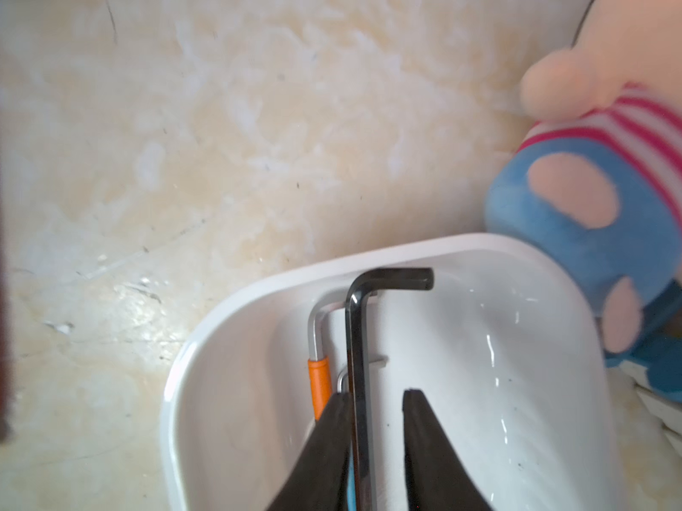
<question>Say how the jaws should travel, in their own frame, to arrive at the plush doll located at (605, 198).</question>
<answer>Right 0.080 meters / up 0.058 meters / forward 0.040 meters</answer>
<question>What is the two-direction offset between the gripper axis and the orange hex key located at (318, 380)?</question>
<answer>Left 0.032 meters / down 0.034 meters</answer>
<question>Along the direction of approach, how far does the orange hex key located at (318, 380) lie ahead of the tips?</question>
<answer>0.044 meters</answer>
